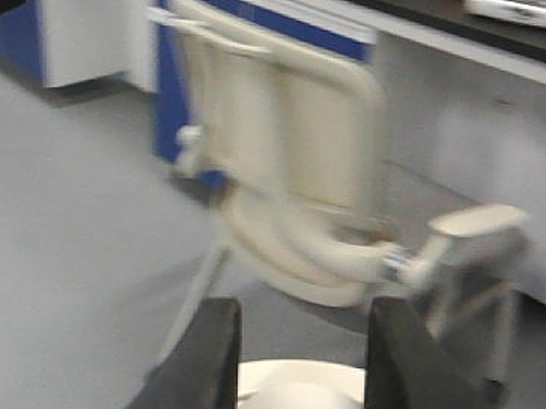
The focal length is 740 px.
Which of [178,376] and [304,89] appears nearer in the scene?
[178,376]

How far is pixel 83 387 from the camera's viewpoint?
5.148 feet

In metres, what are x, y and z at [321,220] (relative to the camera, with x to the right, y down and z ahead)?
(0.067, 0.021, 1.048)

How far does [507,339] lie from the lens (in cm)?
149.8

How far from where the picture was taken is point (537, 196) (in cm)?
175.3

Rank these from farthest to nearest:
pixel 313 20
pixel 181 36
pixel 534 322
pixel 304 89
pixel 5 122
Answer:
pixel 5 122, pixel 534 322, pixel 313 20, pixel 181 36, pixel 304 89

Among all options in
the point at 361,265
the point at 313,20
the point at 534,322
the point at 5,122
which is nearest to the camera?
the point at 361,265

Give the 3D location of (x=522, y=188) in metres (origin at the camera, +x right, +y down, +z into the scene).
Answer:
(0.598, -0.039, 1.775)

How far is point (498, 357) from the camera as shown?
1529 mm

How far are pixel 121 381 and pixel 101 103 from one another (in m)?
1.473

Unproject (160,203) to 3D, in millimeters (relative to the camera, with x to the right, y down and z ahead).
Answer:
(-332, -5, 2211)

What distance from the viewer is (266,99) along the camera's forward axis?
1001mm

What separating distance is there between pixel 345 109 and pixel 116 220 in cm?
131.9

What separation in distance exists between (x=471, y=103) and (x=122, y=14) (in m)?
1.464

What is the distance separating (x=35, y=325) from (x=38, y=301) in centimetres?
8.4

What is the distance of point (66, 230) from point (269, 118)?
1.212 meters

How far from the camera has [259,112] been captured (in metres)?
1.038

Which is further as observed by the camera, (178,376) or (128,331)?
(128,331)

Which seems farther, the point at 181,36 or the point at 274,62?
the point at 181,36

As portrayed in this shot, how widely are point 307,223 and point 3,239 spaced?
48.34 inches

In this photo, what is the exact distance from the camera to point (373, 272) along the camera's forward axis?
104.2 centimetres

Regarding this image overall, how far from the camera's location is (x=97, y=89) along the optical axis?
114.88 inches

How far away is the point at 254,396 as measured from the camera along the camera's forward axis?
0.099 m
